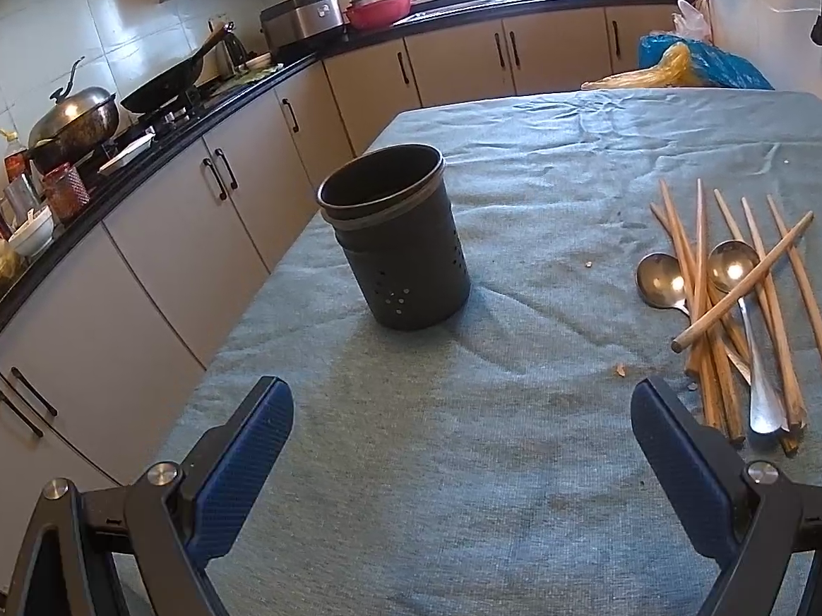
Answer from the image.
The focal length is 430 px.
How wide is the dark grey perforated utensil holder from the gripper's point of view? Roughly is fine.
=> Around 71 mm.
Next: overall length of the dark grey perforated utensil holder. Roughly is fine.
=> Around 125 mm.
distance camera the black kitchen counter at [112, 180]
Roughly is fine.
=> Around 717 mm.
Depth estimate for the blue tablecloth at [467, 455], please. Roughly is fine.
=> Around 207 mm.
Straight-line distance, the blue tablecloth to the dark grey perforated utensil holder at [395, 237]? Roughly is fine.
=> Around 126 mm.
